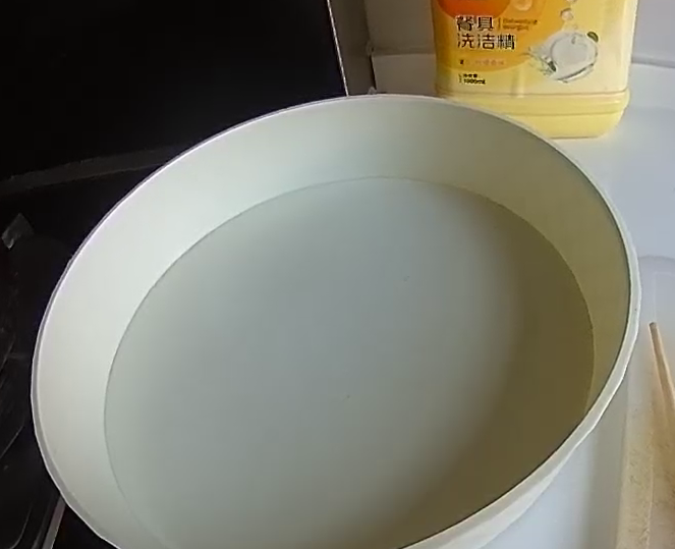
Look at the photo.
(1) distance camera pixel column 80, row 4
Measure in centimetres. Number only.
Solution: 43.0
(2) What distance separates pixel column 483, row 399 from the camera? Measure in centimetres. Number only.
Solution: 27.1
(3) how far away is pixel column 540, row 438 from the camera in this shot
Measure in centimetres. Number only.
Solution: 25.2
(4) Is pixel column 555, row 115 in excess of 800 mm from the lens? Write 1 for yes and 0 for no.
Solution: 0
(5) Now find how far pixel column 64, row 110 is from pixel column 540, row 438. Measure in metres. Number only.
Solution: 0.481
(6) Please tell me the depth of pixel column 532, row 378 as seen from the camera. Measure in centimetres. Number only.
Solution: 27.4
